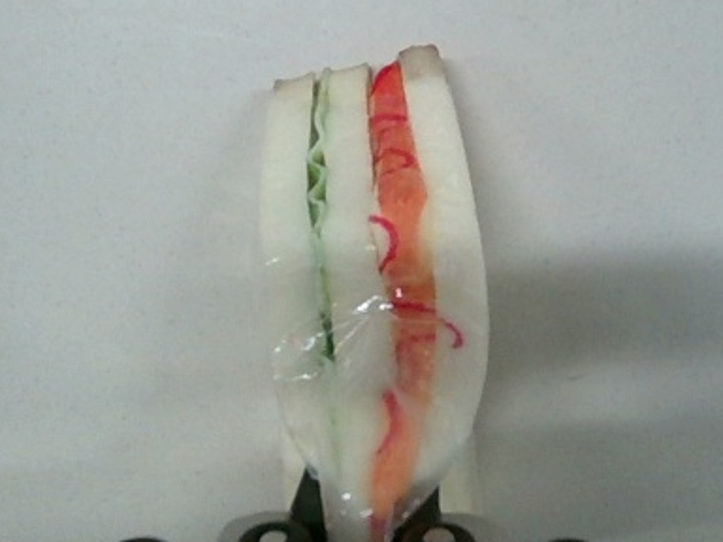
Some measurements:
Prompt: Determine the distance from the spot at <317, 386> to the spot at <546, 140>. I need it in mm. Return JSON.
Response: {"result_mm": 106}

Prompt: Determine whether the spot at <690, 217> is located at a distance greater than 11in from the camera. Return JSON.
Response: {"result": false}

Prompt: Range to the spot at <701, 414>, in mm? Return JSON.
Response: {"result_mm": 215}

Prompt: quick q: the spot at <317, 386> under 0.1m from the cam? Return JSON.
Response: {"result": false}

